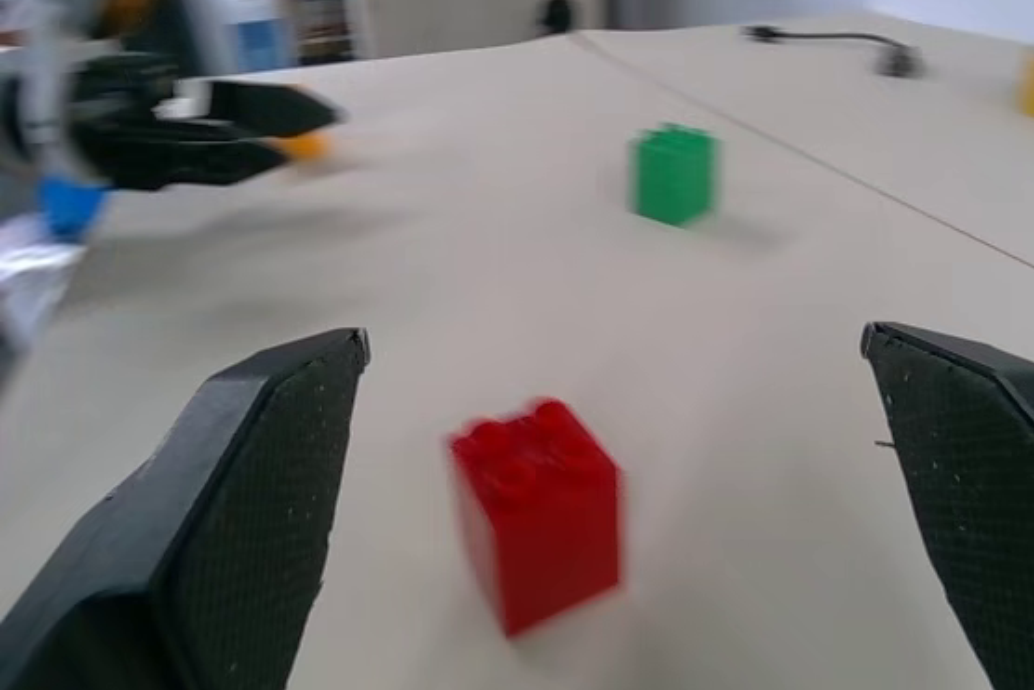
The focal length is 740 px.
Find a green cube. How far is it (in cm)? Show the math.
Location: (672, 157)
Edges: (672, 223), (675, 125)
Span in the image = sqrt((675 - 672)^2 + (223 - 125)^2) = 98 px
Real span ≈ 5.0 cm
Distance = focal length * real span / span in the image = 740 * 5.0 / 98 = 37.8 cm
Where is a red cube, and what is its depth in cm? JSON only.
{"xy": [534, 478], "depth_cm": 15.7}
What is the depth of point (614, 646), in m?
0.17
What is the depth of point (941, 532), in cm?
8.2
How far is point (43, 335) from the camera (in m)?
0.29
